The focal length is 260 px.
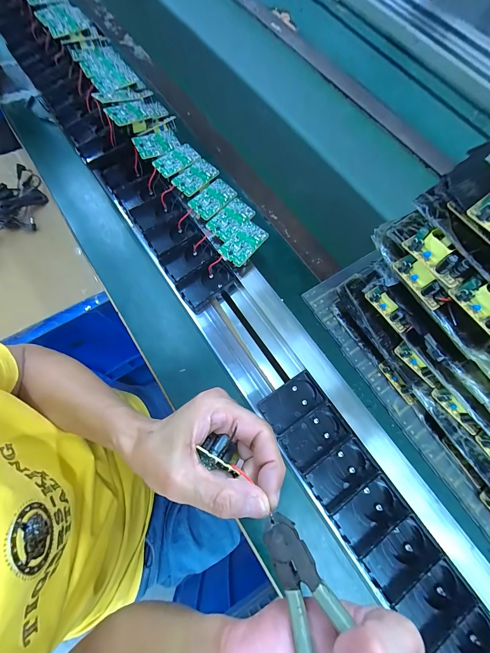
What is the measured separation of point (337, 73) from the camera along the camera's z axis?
852mm

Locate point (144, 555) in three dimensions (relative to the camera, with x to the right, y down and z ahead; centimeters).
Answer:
(-15.0, 34.2, 38.9)

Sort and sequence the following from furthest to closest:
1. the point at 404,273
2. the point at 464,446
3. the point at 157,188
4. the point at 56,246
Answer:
the point at 56,246, the point at 157,188, the point at 464,446, the point at 404,273

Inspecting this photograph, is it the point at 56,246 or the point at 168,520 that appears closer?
the point at 168,520

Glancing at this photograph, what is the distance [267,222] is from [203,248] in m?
0.158

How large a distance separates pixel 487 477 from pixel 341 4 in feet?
3.952

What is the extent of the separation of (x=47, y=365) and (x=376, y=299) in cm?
40.9

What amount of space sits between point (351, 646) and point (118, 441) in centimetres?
19.5

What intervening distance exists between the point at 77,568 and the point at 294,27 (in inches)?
45.29

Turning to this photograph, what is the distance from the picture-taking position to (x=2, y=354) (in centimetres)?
28.1

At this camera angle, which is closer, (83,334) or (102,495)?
(102,495)

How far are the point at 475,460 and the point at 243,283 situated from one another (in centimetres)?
35.5

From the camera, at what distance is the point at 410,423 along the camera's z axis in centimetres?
35.0

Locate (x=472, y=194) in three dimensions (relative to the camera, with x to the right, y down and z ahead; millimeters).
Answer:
(186, -108, 214)

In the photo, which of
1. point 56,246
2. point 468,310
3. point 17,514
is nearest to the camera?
point 17,514

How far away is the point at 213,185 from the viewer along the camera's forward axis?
1.205ft

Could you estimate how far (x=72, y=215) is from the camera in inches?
18.47

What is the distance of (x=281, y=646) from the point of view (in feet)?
0.423

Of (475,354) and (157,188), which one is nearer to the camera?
(475,354)

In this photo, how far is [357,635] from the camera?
0.372 feet

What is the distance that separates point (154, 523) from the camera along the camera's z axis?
0.394m

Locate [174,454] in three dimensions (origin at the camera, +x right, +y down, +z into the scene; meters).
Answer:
(-0.051, 0.092, 0.188)

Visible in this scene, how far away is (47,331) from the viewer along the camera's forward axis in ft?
1.367
